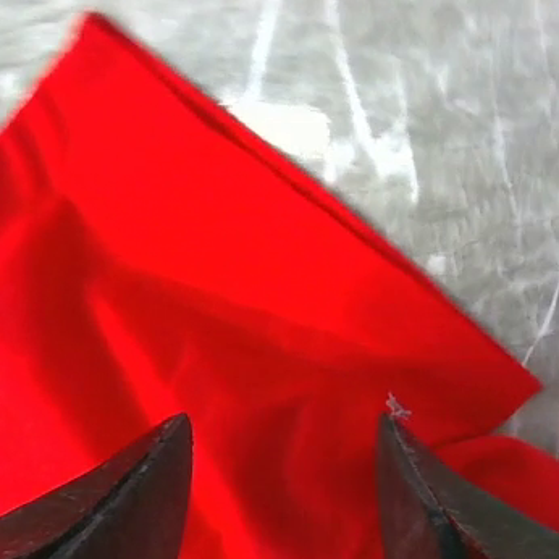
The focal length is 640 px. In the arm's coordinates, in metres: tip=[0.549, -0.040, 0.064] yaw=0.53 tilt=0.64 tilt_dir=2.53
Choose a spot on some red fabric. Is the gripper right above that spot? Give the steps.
Red fabric: at (131, 265)
Spot straight below the gripper: (325, 379)
Gap right in the picture ≈ -0.060 m
Gap up in the picture ≈ 0.030 m
Picture right, in the arm's axes = (cos(yaw), sin(yaw)) = (cos(0.53), sin(0.53)) = (0.863, 0.506)
Picture up, in the arm's axes = (-sin(yaw), cos(yaw)) = (-0.506, 0.863)
Move = gap right × picture right + gap up × picture up = -0.060 × (0.863, 0.506) + 0.030 × (-0.506, 0.863) = (-0.067, -0.004) m
Target = tip + move = (0.549, -0.040) + (-0.067, -0.004) = (0.482, -0.044) m
Distance to move = √((-0.067)² + (-0.004)²) = 0.067 m
Lined up (within 0.02 m)? 0.067 ≥ 0.02, so no
